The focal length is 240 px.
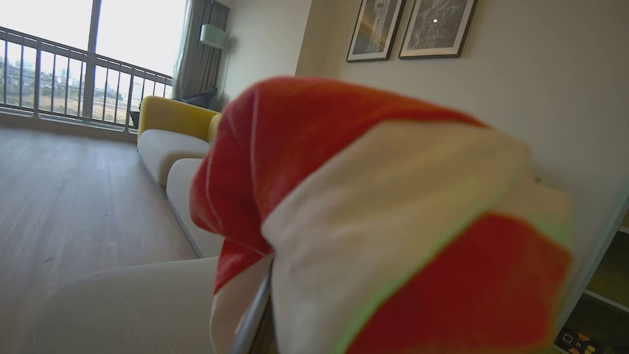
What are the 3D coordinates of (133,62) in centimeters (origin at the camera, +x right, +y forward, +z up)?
(-207.7, 274.3, 131.0)

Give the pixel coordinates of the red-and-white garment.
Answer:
[343,197]

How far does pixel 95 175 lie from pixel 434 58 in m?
2.34

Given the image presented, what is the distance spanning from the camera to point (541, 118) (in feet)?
3.53

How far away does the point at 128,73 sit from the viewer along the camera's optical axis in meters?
2.73

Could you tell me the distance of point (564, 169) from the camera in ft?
3.27

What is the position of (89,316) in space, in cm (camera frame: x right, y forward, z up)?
(-32.3, 33.6, -20.3)

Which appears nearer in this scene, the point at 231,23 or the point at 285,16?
the point at 285,16

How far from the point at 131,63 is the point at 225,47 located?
42.44 inches

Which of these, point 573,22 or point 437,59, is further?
point 437,59

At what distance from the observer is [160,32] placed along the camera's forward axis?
2.82 m

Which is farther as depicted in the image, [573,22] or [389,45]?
[389,45]

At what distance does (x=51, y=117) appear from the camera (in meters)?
2.36

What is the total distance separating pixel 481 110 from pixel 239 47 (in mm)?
2513

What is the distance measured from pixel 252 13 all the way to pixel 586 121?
9.346 feet

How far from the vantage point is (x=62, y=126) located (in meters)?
2.37

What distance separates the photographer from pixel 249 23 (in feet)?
8.55

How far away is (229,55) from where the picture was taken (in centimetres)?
290.3
